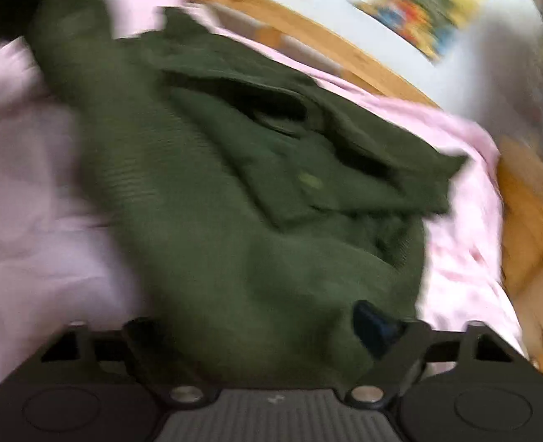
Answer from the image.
Prompt: What's the distance from my viewpoint to the spot at pixel x=374, y=55?
Response: 0.614 m

Prompt: What's the distance from my viewpoint to the spot at pixel x=451, y=25?
Response: 0.528 m

Prompt: What's the distance from my viewpoint to the spot at pixel x=384, y=146?
Response: 0.374 m

Prompt: What's the distance from my viewpoint to the spot at pixel x=436, y=58?
Response: 0.583 m

Prompt: What's the distance from my viewpoint to the spot at pixel x=488, y=390?
Response: 0.048 m

Prompt: What's the distance from my viewpoint to the spot at pixel x=176, y=28?
Response: 0.442 m

